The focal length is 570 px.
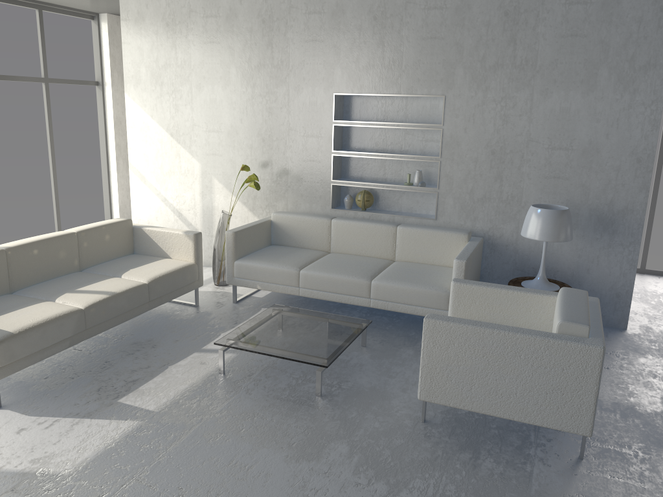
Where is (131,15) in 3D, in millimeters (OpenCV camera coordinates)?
(-1881, -2185, 5390)

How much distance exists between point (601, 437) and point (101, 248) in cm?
351

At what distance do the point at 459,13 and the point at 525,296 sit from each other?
2.30 meters

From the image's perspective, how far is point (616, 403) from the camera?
10.5 ft

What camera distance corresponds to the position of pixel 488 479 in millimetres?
2511

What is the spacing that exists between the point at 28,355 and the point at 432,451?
218 cm

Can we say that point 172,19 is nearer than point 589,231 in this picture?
No

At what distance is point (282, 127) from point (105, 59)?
2.82 metres

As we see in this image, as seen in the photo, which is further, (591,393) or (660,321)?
(660,321)

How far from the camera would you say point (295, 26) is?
480 centimetres

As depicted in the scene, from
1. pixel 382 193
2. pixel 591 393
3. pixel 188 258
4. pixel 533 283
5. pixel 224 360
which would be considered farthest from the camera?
pixel 382 193

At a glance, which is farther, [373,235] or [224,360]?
[373,235]

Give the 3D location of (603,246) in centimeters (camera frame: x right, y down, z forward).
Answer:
(201, -1, 425)

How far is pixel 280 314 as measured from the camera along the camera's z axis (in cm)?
389

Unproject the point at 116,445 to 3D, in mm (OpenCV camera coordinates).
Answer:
(-1006, 921, 2683)

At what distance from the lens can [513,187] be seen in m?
4.41

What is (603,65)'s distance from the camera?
158 inches

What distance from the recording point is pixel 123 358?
3.59m

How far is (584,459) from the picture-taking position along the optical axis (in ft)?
8.78

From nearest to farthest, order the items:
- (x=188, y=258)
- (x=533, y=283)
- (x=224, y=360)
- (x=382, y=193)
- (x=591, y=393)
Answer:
(x=591, y=393), (x=224, y=360), (x=533, y=283), (x=188, y=258), (x=382, y=193)

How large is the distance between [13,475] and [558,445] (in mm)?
2482

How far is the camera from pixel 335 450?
269 centimetres

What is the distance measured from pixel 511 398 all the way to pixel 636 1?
9.51ft
